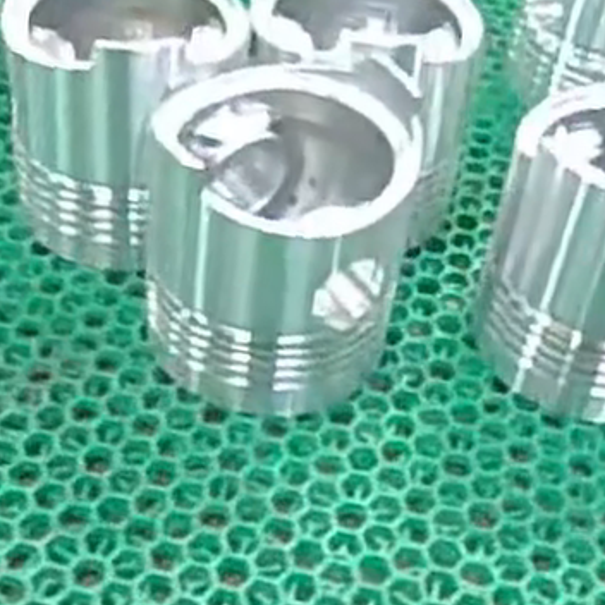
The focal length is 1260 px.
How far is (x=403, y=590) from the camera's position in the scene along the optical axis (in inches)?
14.90

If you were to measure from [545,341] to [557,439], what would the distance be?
1.49 inches

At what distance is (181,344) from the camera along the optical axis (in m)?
0.43

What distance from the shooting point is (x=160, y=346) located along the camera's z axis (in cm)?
43.6

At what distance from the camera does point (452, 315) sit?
1.529 ft

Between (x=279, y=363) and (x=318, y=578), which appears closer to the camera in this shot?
(x=318, y=578)

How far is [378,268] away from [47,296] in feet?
0.42

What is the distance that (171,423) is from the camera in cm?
41.7

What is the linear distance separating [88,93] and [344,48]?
0.09 metres

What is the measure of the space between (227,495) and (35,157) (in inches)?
5.80

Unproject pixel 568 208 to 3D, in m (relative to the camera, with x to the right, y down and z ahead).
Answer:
(0.085, -0.030, 0.405)

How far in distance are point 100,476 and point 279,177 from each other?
4.70 inches

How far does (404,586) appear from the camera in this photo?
0.38 meters

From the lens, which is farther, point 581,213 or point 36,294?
point 36,294

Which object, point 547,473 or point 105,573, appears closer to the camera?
point 105,573

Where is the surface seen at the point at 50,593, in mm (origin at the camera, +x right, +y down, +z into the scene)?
(-73, 85, 367)

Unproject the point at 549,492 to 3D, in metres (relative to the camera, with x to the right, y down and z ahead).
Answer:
(0.080, 0.062, 0.409)

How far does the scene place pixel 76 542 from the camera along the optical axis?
380mm

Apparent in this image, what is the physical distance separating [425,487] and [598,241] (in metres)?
0.10

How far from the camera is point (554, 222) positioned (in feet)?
1.35

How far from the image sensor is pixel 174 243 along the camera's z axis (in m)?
0.40
